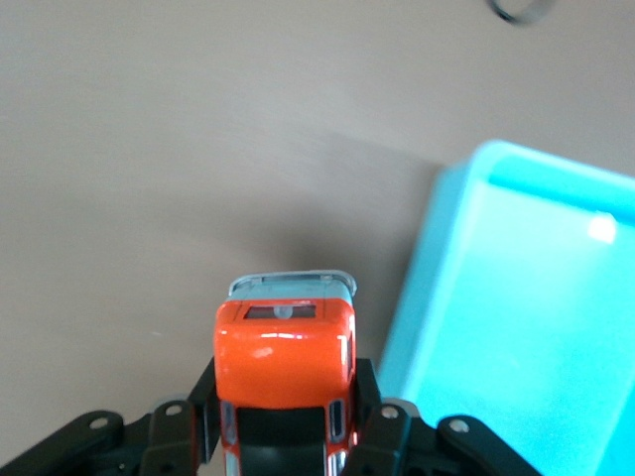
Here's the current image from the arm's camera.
Q: Does the spot at (523, 37) fall at a range of less than 20 centimetres from the camera?
A) Yes
B) No
A: B
Q: Can you tell how far the spot at (105, 430) is from the camera?
A) 6 centimetres
B) 4 centimetres
C) 10 centimetres
D) 2 centimetres
A: C
Q: The spot at (587, 195) and the spot at (245, 299): which is further from the camera?
A) the spot at (245, 299)
B) the spot at (587, 195)
A: B
Q: how far the spot at (463, 273) from the spot at (117, 67)
A) 21 centimetres
B) 33 centimetres
C) 8 centimetres
D) 13 centimetres
A: B
Q: The spot at (463, 273): more than 20 centimetres from the lens or not?
A) Yes
B) No
A: A
Q: Checking: how far is the spot at (63, 299) from my camera right now?
A) 33 centimetres
B) 64 centimetres
A: A
Q: What is the depth value of the spot at (117, 67)?
A) 61 centimetres
B) 31 centimetres
C) 121 centimetres
A: B
